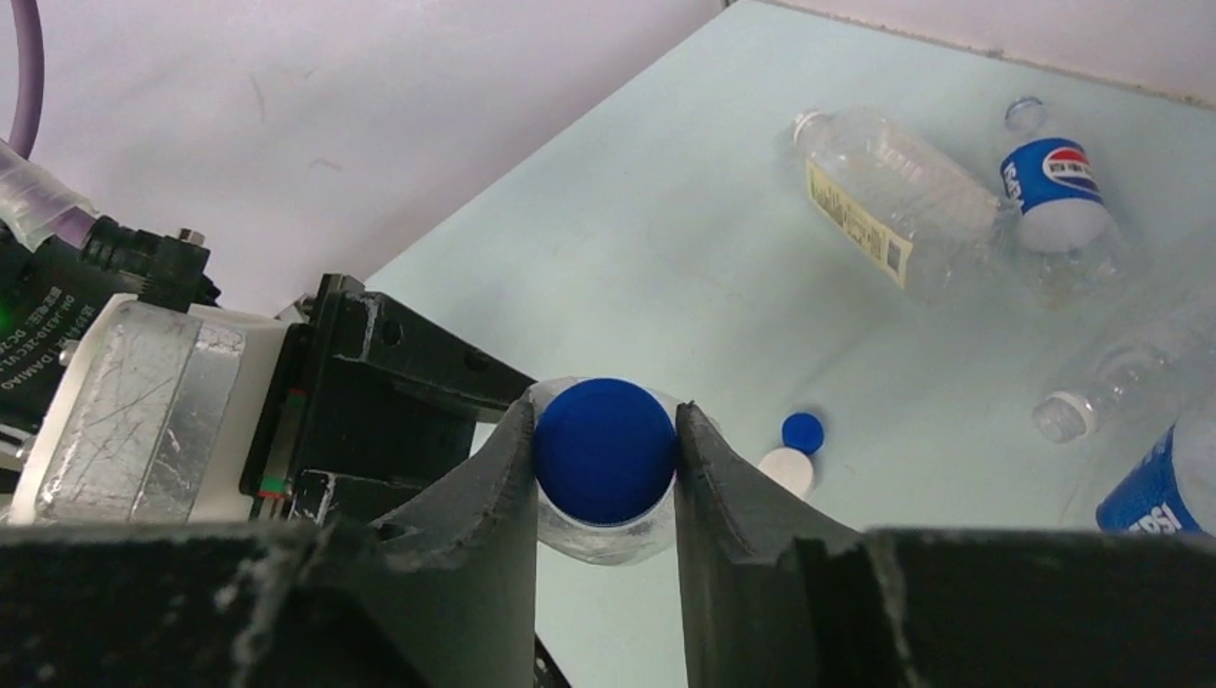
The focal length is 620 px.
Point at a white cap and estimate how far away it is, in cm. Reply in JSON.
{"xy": [792, 469], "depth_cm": 44.3}
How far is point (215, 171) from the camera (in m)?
0.625
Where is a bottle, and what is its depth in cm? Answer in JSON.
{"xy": [922, 215], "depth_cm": 47.5}
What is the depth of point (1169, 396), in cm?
37.1
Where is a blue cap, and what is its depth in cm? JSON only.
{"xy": [605, 447], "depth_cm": 12.3}
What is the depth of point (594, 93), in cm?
85.4
